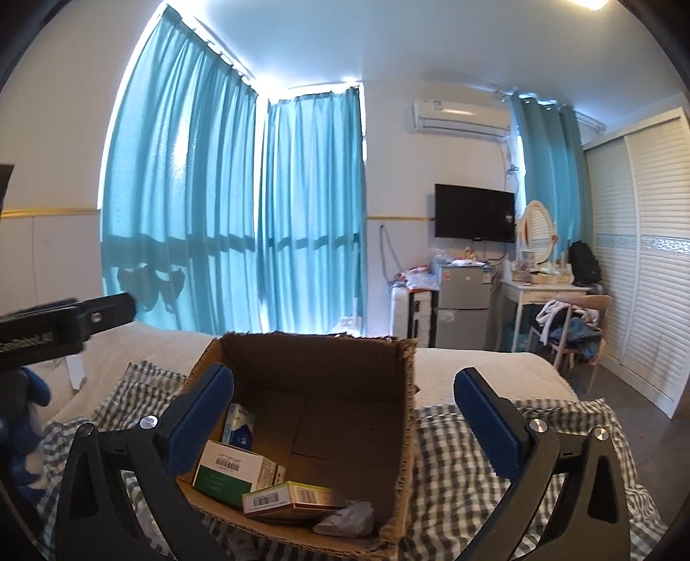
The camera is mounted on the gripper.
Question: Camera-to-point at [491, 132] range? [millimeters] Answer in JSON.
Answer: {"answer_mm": 1717}

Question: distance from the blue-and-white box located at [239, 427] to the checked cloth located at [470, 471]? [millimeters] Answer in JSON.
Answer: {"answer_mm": 330}

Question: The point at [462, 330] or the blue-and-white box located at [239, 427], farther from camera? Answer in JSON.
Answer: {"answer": "point at [462, 330]"}

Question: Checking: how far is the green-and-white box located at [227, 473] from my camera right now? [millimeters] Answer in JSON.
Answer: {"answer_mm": 244}

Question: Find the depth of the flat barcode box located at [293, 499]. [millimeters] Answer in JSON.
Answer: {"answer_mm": 191}

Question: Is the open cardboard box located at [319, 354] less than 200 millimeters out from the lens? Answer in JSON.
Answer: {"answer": false}

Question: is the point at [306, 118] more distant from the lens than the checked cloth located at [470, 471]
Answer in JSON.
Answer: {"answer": true}

